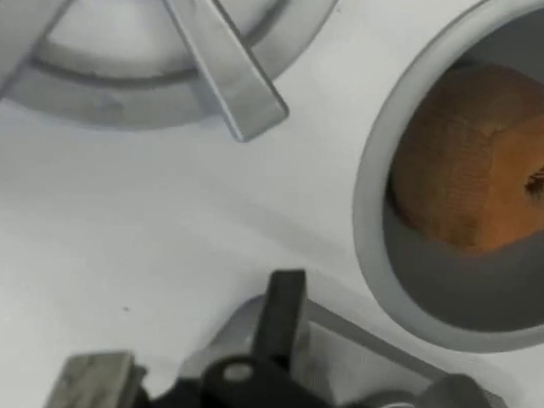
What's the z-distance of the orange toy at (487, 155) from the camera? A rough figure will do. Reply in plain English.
Close to 29 cm.
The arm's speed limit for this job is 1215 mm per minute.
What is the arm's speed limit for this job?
The arm's speed limit is 1215 mm per minute.
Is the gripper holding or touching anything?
The gripper does not appear to be holding anything.
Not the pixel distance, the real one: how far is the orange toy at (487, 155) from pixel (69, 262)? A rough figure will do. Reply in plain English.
Close to 16 cm.
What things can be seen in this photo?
A grey bowl with a rounded orange-brown object in it, a grey ring-shaped item with flat bars, a white surface and part of a gripper.
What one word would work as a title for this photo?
Bowl
